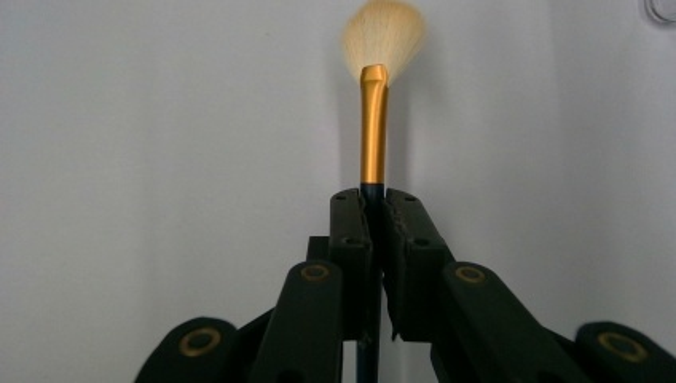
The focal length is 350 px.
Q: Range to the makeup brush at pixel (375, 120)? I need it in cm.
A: About 8.7 centimetres
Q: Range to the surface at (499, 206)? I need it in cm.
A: About 12.0 centimetres
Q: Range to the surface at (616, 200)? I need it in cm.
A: About 11.7 centimetres
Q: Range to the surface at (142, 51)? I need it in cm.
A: About 13.5 centimetres
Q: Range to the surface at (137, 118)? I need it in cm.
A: About 13.3 centimetres
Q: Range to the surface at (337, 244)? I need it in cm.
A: About 7.3 centimetres
